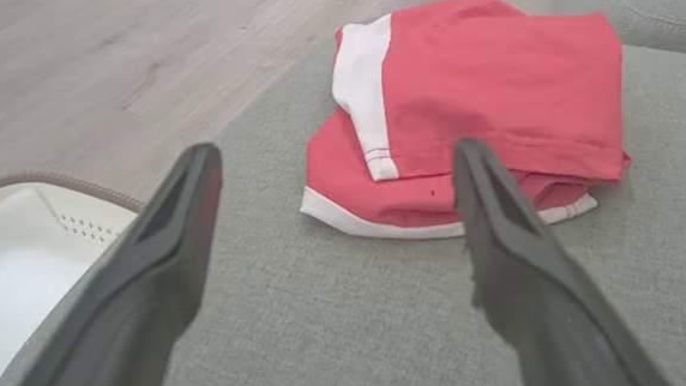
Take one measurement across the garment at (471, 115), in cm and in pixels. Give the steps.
True size ≈ 15.7 cm
Opposite edges: (326, 122), (619, 109)
Size in pixels = √((619 - 326)² + (122 - 109)²) = 293 px
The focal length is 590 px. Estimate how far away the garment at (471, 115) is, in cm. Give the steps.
Distance from the camera = focal length × true size / size in pixels = 590 × 15.7 / 293 = 31.6 cm
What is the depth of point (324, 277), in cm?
27.7
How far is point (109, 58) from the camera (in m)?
1.253
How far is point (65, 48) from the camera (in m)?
1.286
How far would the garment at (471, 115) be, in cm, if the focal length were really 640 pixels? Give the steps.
Distance from the camera = focal length × true size / size in pixels = 640 × 15.7 / 293 = 34.3 cm
